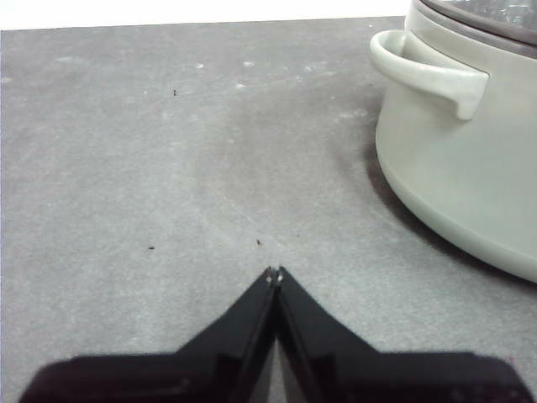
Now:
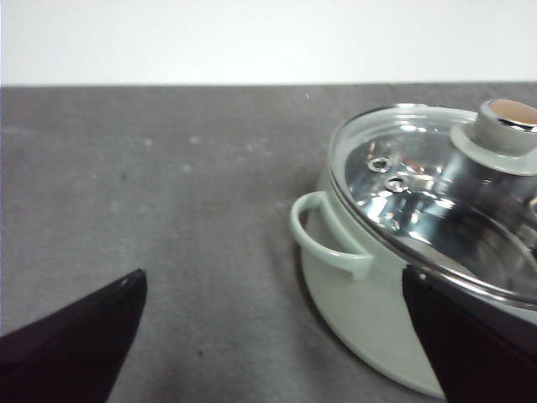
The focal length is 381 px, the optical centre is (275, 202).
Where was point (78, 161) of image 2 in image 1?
[129, 80]
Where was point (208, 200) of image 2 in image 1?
[264, 111]
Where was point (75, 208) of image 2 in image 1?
[124, 117]
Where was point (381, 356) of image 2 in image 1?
[494, 231]
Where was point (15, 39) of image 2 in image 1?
out of view
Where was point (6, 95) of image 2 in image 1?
[61, 35]
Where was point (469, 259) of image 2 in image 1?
out of view
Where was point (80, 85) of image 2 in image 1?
[132, 25]
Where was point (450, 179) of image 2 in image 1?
out of view
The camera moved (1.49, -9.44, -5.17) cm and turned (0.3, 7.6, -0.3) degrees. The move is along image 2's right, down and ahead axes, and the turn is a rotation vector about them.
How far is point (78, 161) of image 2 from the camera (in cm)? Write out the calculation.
Match in image 1: (129, 80)
Lens distortion: small
With the camera's turn undone = (129, 80) rotated by (-0.3, -7.6, 0.3) degrees = (69, 74)
Disparity in y = 74 - 161 = -87 px
Pixels from centre = 74 - 202 = -128 px
Depth = (focal length · move down - pixels from centre · move ahead) / disparity = (381 · (-9.44) - (-128) · (-5.17)) / (-87) = (-3596.64 - 661.76) / (-87) = -4258.4 / (-87) = 48.9 cm
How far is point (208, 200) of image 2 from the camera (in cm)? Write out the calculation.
Match in image 1: (264, 111)
Lens distortion: small
With the camera's turn undone = (264, 111) rotated by (-0.3, -7.6, 0.3) degrees = (213, 112)
Disparity in y = 112 - 200 = -88 px
Pixels from centre = 112 - 202 = -90 px
Depth = (focal length · move down - pixels from centre · move ahead) / disparity = (381 · (-9.44) - (-90) · (-5.17)) / (-88) = (-3596.64 - 465.3) / (-88) = -4061.94 / (-88) = 46.2 cm
